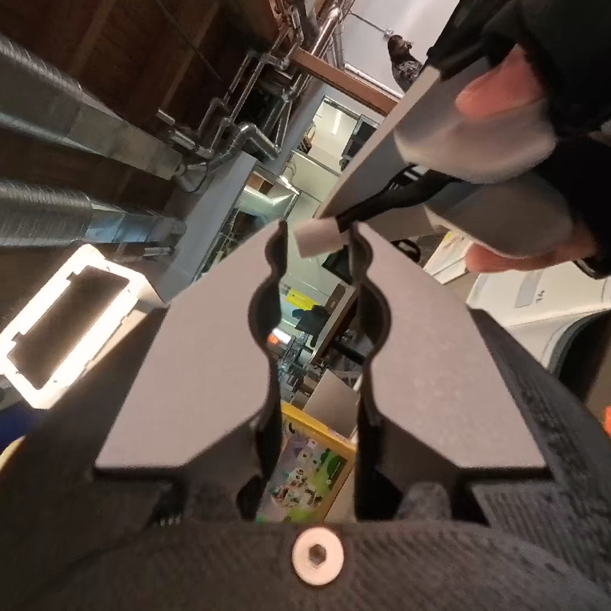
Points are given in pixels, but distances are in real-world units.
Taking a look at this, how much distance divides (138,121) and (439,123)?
4531 mm

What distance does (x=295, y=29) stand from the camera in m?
4.471

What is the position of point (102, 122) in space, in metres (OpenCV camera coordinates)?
(-1.441, -1.331, 2.989)

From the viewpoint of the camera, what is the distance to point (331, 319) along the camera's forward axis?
2751 millimetres

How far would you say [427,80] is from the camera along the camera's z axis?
0.418 feet

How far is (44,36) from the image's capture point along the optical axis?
2.839m

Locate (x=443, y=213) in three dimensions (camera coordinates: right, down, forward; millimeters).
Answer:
(49, -33, 144)

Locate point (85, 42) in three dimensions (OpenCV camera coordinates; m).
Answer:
(-1.525, -1.859, 2.870)

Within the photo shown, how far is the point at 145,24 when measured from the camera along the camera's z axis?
3.610 m

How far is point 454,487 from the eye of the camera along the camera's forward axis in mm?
65

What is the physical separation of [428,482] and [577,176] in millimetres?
106

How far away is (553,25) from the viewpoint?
9.5cm

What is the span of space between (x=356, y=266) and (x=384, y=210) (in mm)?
36

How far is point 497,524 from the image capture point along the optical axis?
5.9 cm

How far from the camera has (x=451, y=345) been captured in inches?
3.37
